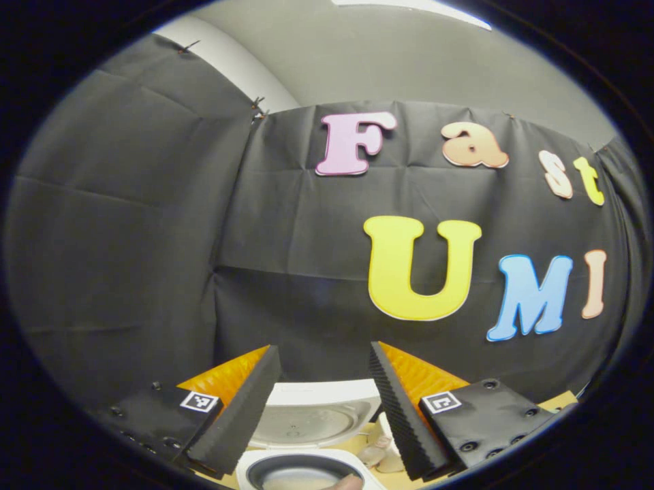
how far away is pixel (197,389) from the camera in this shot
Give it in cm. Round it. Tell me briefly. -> The range from the camera to pixel (197,389) is 7 centimetres.
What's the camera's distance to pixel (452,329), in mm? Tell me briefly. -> The z-distance from the camera to pixel (452,329) is 518 millimetres.
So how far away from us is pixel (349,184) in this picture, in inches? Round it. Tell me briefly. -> From the lens, pixel (349,184) is about 28 inches away.
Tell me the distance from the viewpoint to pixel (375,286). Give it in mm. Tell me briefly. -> The z-distance from the camera to pixel (375,286) is 601 millimetres.
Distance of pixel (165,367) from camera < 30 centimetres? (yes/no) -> No.
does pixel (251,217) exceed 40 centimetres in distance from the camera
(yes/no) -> Yes.
